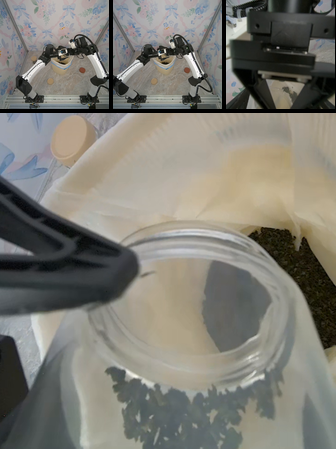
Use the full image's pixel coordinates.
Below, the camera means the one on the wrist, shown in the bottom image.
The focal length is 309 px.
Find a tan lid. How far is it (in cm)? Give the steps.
Pixel: (72, 141)
Opposite edges: (54, 156), (88, 121)
Size in the image = √((88 - 54)² + (156 - 121)²) = 49 px
Actual size ≈ 8.2 cm
Distance from the camera = focal length × actual size / size in the image = 309 × 8.2 / 49 = 51.7 cm
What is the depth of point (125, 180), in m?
0.26
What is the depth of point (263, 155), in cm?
30.4
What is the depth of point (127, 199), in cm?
27.3
